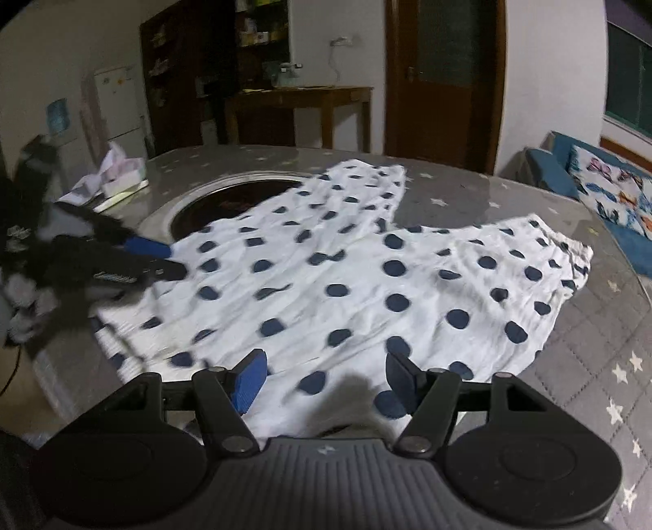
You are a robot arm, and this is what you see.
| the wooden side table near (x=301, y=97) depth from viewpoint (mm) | 1474 |
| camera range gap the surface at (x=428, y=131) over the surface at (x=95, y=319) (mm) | 1904 |
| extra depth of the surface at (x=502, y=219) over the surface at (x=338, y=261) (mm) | 102 |
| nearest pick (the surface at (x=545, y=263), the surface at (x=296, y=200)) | surface at (x=545, y=263) |
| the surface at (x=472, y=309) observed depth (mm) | 232 |
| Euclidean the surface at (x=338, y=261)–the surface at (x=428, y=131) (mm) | 2353 |
